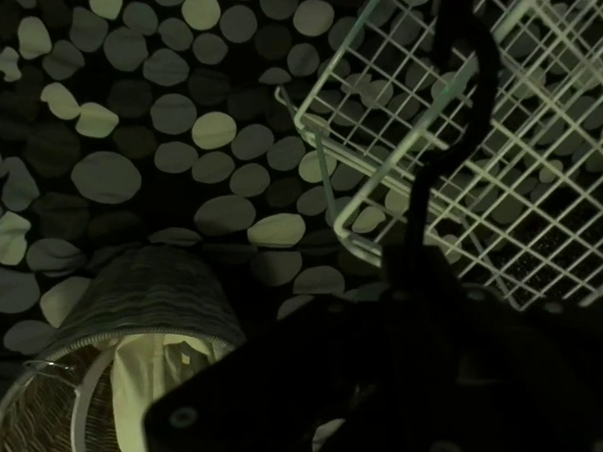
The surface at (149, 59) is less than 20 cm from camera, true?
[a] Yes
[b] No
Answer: b
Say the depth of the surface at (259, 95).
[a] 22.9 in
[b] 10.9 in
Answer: a
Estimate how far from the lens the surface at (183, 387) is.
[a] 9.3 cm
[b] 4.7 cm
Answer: a
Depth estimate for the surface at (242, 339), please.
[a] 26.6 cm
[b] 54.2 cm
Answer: b
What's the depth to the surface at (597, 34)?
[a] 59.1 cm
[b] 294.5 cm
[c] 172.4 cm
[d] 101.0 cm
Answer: a
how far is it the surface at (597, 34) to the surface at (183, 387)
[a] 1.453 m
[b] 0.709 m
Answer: b
